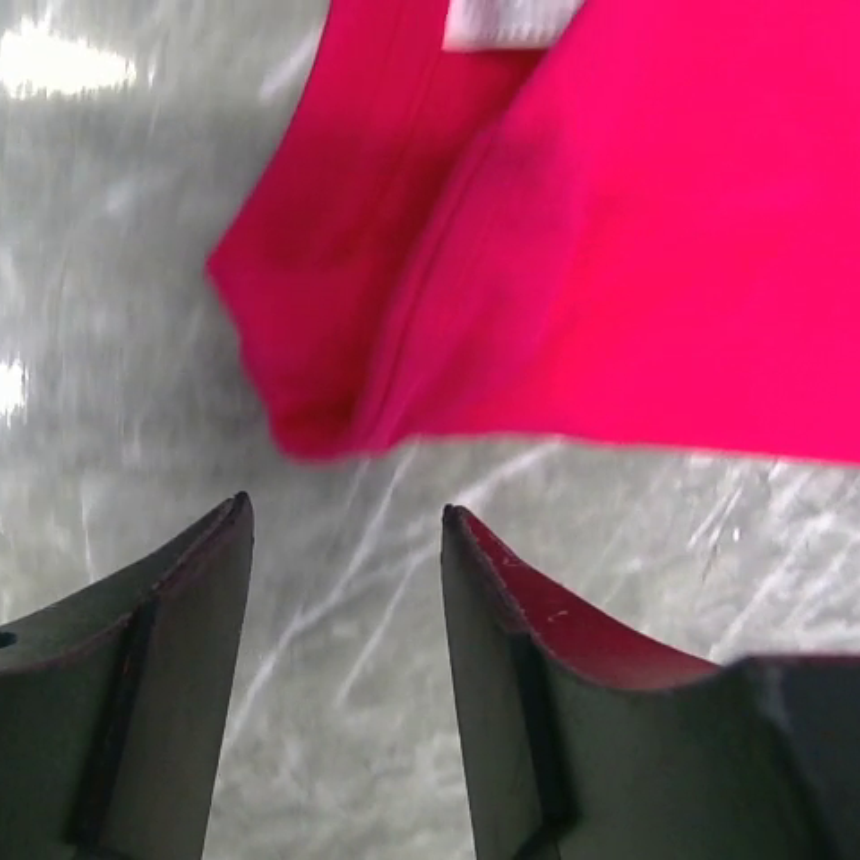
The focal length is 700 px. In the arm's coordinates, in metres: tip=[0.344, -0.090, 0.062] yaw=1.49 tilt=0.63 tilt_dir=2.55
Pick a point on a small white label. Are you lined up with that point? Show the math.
Small white label: pixel (481, 25)
Where the gripper would land, going straight down: (292, 441)
Offset right in the image ~ 0.042 m
Offset up in the image ~ 0.102 m
Image right, in the arm's axes = (cos(yaw), sin(yaw)) = (cos(1.49), sin(1.49)) = (0.081, 0.997)
Image up, in the arm's axes = (-sin(yaw), cos(yaw)) = (-0.997, 0.081)
Move = offset right * image right + offset up * image up = 0.042 * (0.081, 0.997) + 0.102 * (-0.997, 0.081) = (-0.098, 0.050) m
Goal = tip + move = (0.344, -0.090) + (-0.098, 0.050) = (0.246, -0.040) m
Length of the move = sqrt((-0.098)**2 + 0.050**2) = 0.110 m
Lined up (within 0.02 m)? 0.110 >= 0.02, so no
